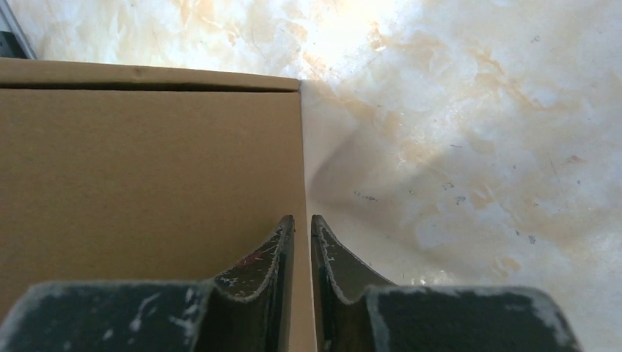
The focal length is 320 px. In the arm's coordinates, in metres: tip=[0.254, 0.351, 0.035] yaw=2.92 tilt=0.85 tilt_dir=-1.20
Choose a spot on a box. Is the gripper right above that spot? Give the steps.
Box: pixel (152, 171)
Going straight down, the gripper lands at: (324, 211)
Offset right in the picture ≈ -0.015 m
Offset up in the picture ≈ 0.030 m
Picture right, in the arm's axes = (cos(yaw), sin(yaw)) = (cos(2.92), sin(2.92)) = (-0.976, 0.220)
Picture up, in the arm's axes = (-sin(yaw), cos(yaw)) = (-0.220, -0.976)
Move = offset right × picture right + offset up × picture up = -0.015 × (-0.976, 0.220) + 0.030 × (-0.220, -0.976) = (0.008, -0.033) m
New position = tip + move = (0.254, 0.351) + (0.008, -0.033) = (0.262, 0.318) m
Length of the move = √(0.008² + (-0.033)²) = 0.034 m
Lined up (within 0.02 m)? 0.034 ≥ 0.02, so no
